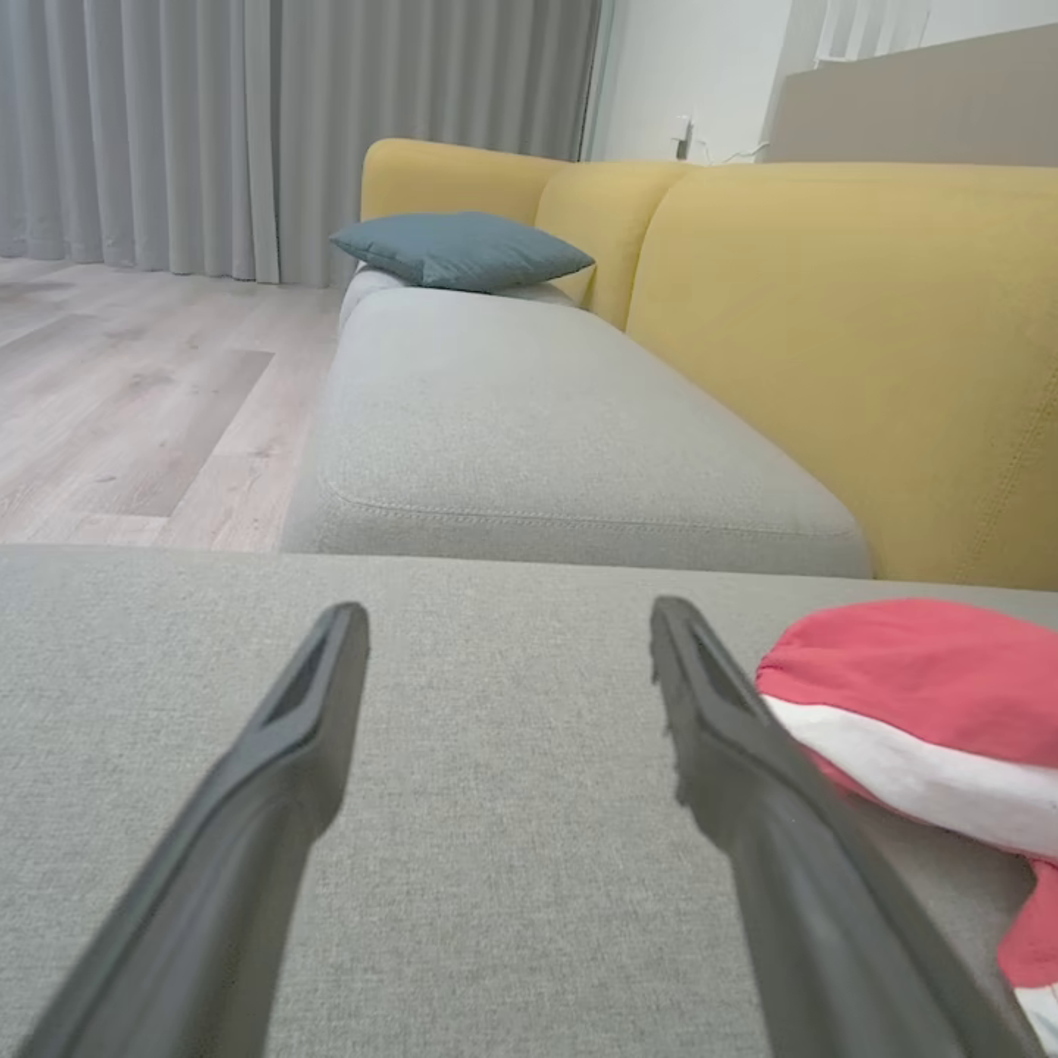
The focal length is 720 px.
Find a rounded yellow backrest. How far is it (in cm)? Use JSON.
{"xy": [1016, 343], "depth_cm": 59.7}
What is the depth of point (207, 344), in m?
2.264
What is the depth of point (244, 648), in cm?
33.8
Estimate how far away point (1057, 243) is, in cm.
58.2
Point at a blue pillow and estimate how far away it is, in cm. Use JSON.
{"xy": [454, 252], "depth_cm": 158.2}
